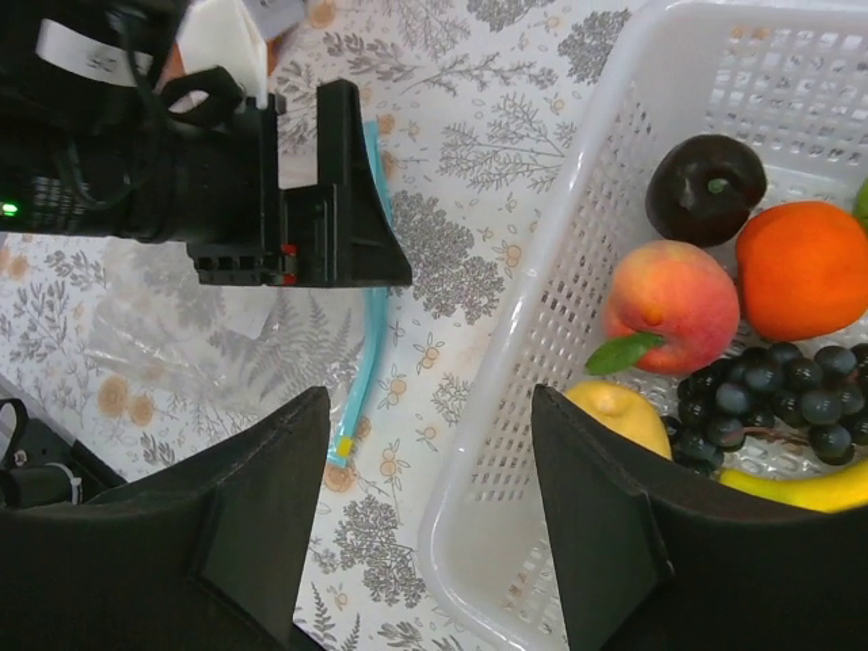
<question>To move the basket seen at [773, 77] toward the middle of the image, do I slide it left or right?</question>
<answer>left</answer>
<question>If I flick the yellow banana seen at [838, 491] sideways toward whichever left-or-right border of the image is farthest, does it go right or left?</question>
<answer>left</answer>
<question>Shifting the gripper to the camera's right: is that moving closer to the yellow banana seen at [838, 491]?</question>
<answer>yes</answer>
